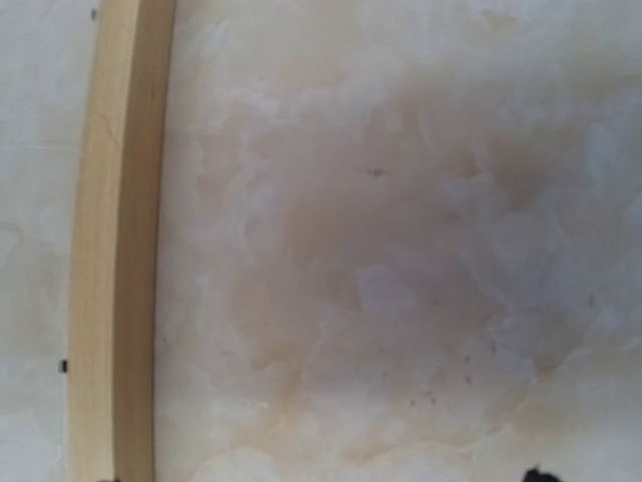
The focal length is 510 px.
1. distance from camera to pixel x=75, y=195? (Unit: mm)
Roughly 187 mm from the viewpoint.
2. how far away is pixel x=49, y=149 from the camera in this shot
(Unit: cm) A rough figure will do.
About 19 cm.
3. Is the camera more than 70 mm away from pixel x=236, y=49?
yes
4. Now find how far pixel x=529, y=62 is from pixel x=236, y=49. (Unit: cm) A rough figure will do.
Somewhere around 10 cm.
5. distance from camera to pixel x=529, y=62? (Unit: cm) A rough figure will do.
I'd estimate 16 cm.
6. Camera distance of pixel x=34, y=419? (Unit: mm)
The camera is 182 mm from pixel x=34, y=419.
